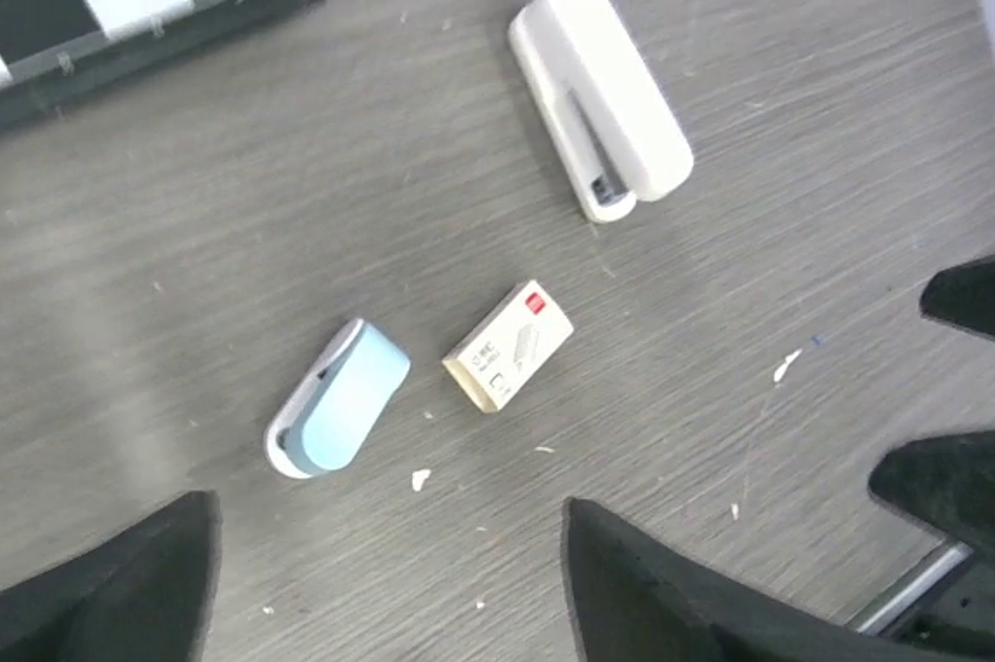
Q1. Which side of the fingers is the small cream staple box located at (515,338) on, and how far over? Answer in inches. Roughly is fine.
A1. right: 2

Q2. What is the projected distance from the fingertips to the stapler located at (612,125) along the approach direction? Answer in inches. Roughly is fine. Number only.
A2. 9

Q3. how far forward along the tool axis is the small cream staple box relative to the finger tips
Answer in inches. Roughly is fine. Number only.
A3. 6

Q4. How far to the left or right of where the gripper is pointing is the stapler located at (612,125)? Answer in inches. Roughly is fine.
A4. right: 4

